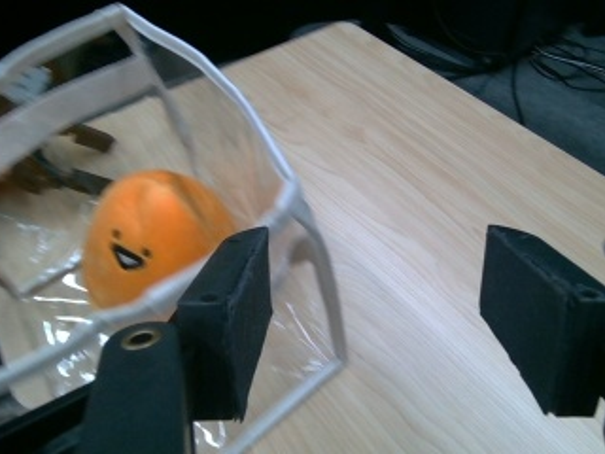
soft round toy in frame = yes
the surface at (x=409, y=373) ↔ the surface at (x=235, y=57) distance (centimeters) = 151
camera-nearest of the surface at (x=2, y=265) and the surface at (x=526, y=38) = surface at (x=2, y=265)
